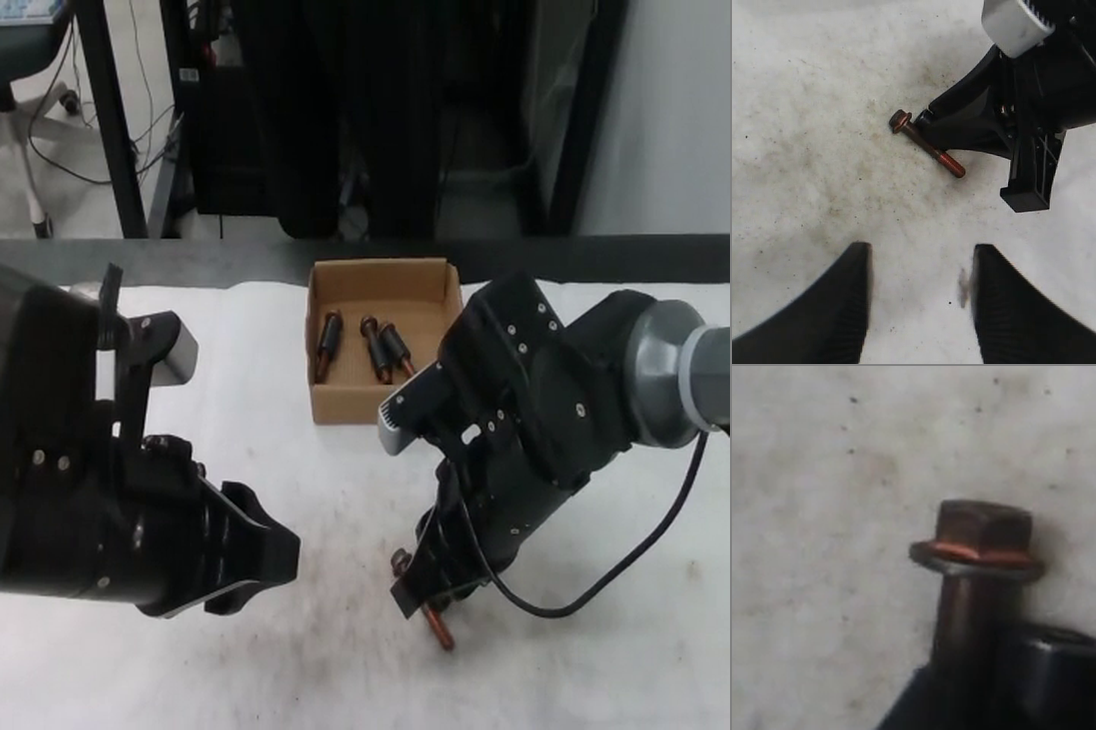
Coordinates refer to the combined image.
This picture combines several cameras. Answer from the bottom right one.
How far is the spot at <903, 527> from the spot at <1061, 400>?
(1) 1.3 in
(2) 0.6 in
1

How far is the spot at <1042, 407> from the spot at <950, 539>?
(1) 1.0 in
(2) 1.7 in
1

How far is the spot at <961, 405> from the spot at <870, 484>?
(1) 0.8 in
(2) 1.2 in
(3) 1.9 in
1

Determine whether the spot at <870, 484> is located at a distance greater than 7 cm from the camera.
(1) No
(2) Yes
2

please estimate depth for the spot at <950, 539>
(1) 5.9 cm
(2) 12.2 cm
2

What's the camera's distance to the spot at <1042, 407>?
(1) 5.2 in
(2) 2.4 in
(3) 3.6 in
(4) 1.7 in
1

